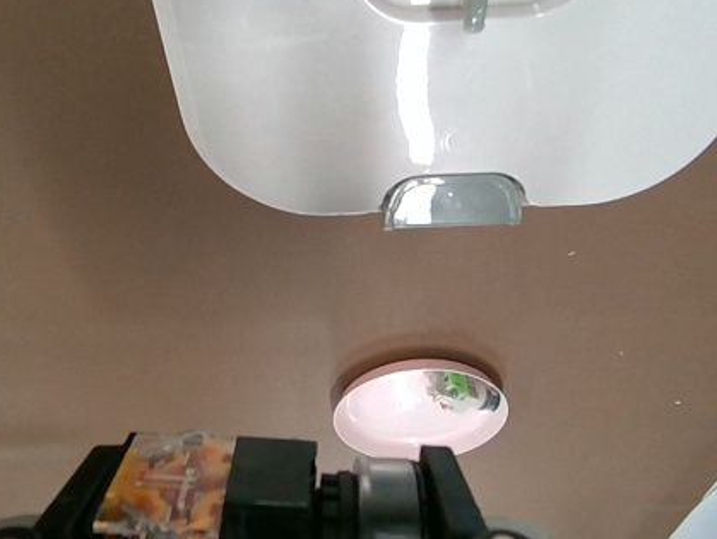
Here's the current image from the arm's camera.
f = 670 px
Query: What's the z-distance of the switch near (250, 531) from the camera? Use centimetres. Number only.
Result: 12.2
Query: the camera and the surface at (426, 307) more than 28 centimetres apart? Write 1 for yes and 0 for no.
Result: 1
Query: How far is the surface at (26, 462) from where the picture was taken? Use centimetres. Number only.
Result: 77.5
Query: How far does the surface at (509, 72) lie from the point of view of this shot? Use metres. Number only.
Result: 0.258
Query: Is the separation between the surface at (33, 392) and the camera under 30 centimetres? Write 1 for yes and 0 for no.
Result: 0
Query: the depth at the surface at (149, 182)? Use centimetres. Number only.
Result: 47.3
